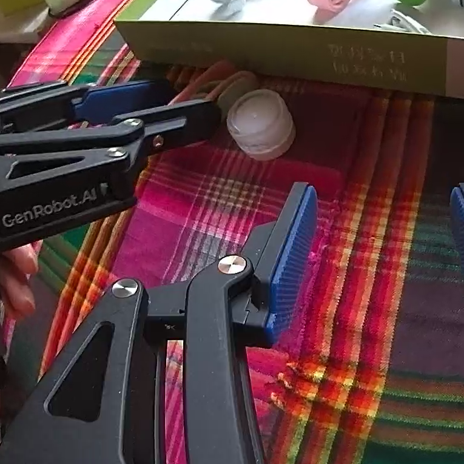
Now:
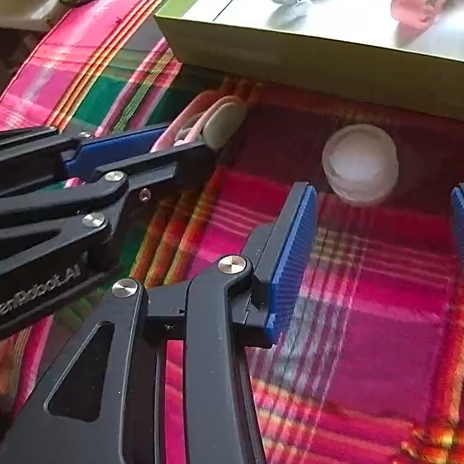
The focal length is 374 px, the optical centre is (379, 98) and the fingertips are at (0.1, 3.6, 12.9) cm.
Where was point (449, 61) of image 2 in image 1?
[342, 30]
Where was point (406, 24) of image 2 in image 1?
[322, 8]
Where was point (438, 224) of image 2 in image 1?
[328, 174]
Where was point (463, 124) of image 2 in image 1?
[364, 89]
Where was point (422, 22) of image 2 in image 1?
[335, 4]
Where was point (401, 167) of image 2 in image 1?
[296, 126]
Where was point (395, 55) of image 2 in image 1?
[301, 31]
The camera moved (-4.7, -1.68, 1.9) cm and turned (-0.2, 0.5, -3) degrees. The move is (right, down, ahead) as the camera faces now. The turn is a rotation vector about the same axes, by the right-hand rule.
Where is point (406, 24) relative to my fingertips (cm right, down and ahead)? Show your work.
In image 1: (322, 8)
Lens distortion: small
Without the rotation = (322, 8) rotated by (0.2, -0.5, 3) degrees = (323, 4)
Shift in x = 323 - 406 = -83 px
Pixels from centre = 323 - 379 = -56 px
Depth = (focal length * move right - pixels from centre * move ahead) / shift = (374 * (-4.7) - (-56) * 1.9) / (-83) = (-1757.8 - (-106.4)) / (-83) = -1651.4 / (-83) = 19.9 cm
Right of the camera = (x - centre x) * depth / focal length = (406 - 379) * 19.9 / 374 = 1.4 cm
Down from the camera = (y - centre y) * depth / focal length = (24 - 98) * 19.9 / 374 = -3.9 cm
From the fingertips = (right, down, depth) - fingertips = (1.4, -3.9, 19.9) - (0.1, 3.6, 12.9) = (1.3, -7.5, 7.0) cm
Is that point where the fingertips would close? no
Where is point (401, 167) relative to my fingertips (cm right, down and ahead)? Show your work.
In image 1: (296, 126)
Lens distortion: small
Without the rotation = (296, 126) rotated by (0.2, -0.5, 3) degrees = (291, 120)
Shift in x = 291 - 401 = -110 px
Pixels from centre = 291 - 379 = -88 px
Depth = (focal length * move right - pixels from centre * move ahead) / shift = (374 * (-4.7) - (-88) * 1.9) / (-110) = (-1757.8 - (-167.2)) / (-110) = -1590.6 / (-110) = 14.5 cm
Right of the camera = (x - centre x) * depth / focal length = (401 - 379) * 14.5 / 374 = 0.9 cm
Down from the camera = (y - centre y) * depth / focal length = (167 - 98) * 14.5 / 374 = 2.7 cm
From the fingertips = (right, down, depth) - fingertips = (0.9, 2.7, 14.5) - (0.1, 3.6, 12.9) = (0.8, -0.9, 1.6) cm
Is that point where the fingertips would close? no
